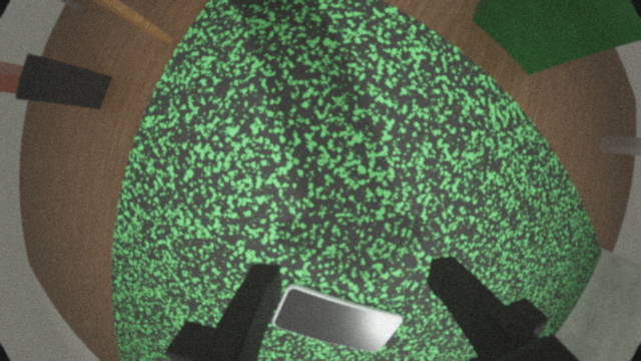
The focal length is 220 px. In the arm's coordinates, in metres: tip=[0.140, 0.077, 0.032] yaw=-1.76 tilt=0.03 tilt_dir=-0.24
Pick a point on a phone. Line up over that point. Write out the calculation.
Phone: pixel (335, 319)
Spot straight below the gripper: (343, 221)
Offset right in the image ≈ -0.007 m
Offset up in the image ≈ -0.119 m
Image right, in the arm's axes = (cos(yaw), sin(yaw)) = (cos(-1.76), sin(-1.76)) = (-0.188, -0.982)
Image up, in the arm's axes = (-sin(yaw), cos(yaw)) = (0.982, -0.188)
Move = offset right · image right + offset up · image up = -0.007 · (-0.188, -0.982) + (-0.119) · (0.982, -0.188) = (-0.116, 0.029) m
New position = tip + move = (0.140, 0.077) + (-0.116, 0.029) = (0.024, 0.106) m
Length of the move = √((-0.116)² + 0.029²) = 0.120 m
Lined up before the move (within 0.02 m)? 0.120 ≥ 0.02, so no
